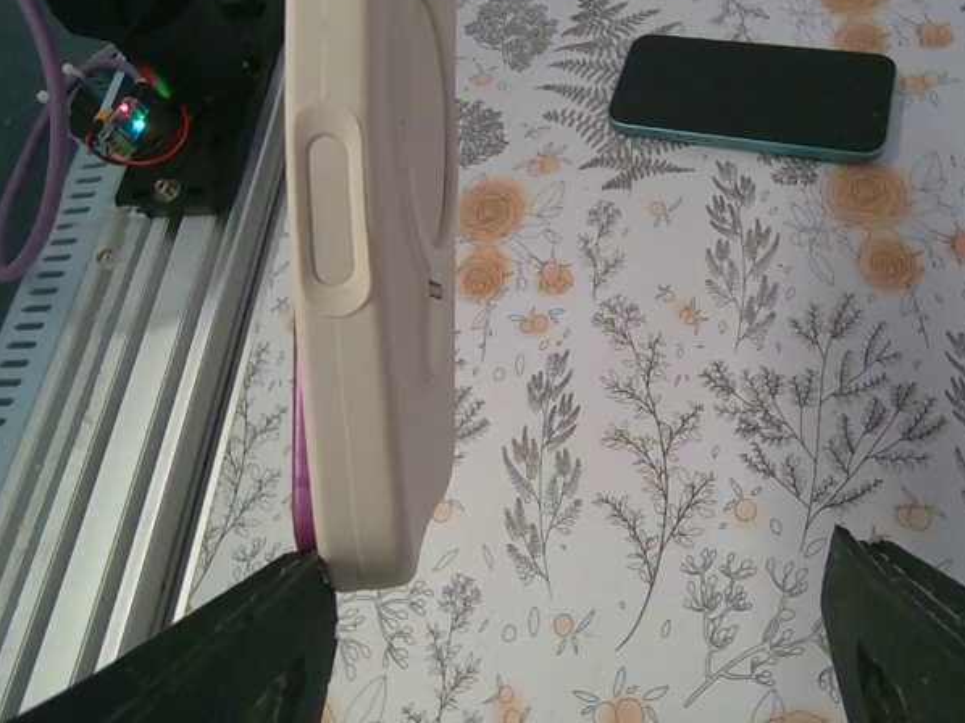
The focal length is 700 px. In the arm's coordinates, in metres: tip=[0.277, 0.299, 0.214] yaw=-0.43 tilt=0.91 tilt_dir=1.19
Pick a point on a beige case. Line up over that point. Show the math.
Beige case: pixel (368, 21)
Going straight down, the gripper lands at: (635, 652)
Gap right in the picture: about -0.025 m
Gap up in the picture: about 0.064 m
Picture right, in the arm's axes = (cos(yaw), sin(yaw)) = (cos(-0.43), sin(-0.43)) = (0.909, -0.417)
Picture up, in the arm's axes = (-sin(yaw), cos(yaw)) = (0.417, 0.909)
Move = gap right * picture right + gap up * picture up = -0.025 * (0.909, -0.417) + 0.064 * (0.417, 0.909) = (0.004, 0.069) m
Goal = tip + move = (0.277, 0.299) + (0.004, 0.069) = (0.281, 0.368) m
Length of the move = sqrt(0.004^2 + 0.069^2) = 0.069 m
Lined up already (within 0.02 m)? 0.069 >= 0.02, so no
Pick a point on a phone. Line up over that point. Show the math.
Phone: pixel (783, 100)
Going straight down, the gripper lands at: (635, 652)
Gap right in the picture: about 0.088 m
Gap up in the picture: about 0.268 m
Picture right, in the arm's axes = (cos(yaw), sin(yaw)) = (cos(-0.43), sin(-0.43)) = (0.909, -0.417)
Picture up, in the arm's axes = (-sin(yaw), cos(yaw)) = (0.417, 0.909)
Move = gap right * picture right + gap up * picture up = 0.088 * (0.909, -0.417) + 0.268 * (0.417, 0.909) = (0.192, 0.207) m
Goal = tip + move = (0.277, 0.299) + (0.192, 0.207) = (0.469, 0.506) m
Length of the move = sqrt(0.192^2 + 0.207^2) = 0.282 m
Lined up already (within 0.02 m)? 0.282 >= 0.02, so no
